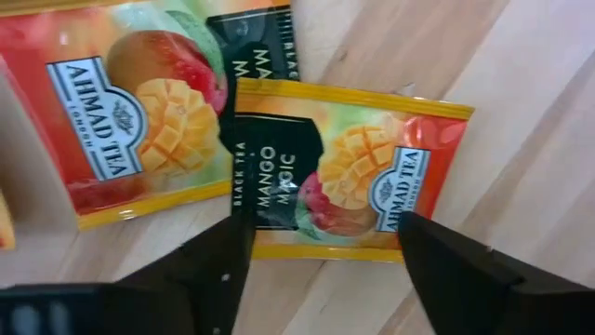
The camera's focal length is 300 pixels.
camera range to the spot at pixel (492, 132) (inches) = 3.2
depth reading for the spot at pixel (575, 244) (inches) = 4.0
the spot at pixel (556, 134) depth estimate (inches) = 3.3
